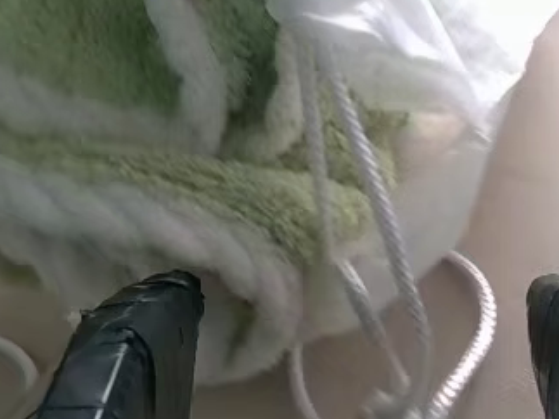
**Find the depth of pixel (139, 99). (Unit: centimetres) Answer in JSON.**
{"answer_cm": 11.6}

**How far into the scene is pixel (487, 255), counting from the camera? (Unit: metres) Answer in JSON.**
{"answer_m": 0.162}

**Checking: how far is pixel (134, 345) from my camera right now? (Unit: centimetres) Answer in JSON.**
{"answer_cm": 7.3}

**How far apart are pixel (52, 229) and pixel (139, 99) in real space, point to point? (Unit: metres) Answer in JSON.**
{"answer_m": 0.026}

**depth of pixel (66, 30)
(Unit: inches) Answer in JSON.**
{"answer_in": 4.7}

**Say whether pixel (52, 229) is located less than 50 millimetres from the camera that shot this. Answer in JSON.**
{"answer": false}

